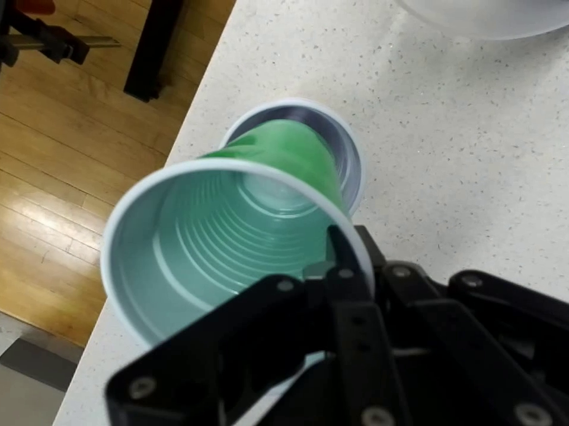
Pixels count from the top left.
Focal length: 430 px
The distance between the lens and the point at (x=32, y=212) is 51.1 inches.
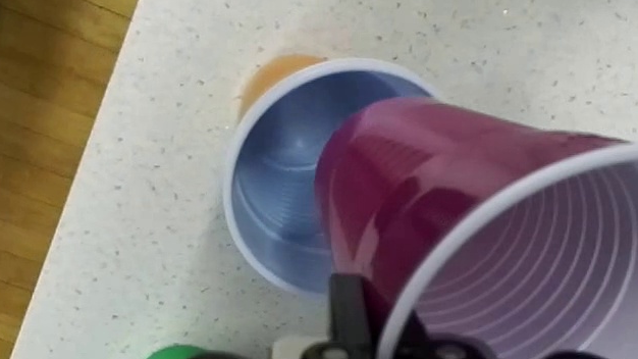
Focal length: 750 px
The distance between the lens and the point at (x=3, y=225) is 47.1 inches.
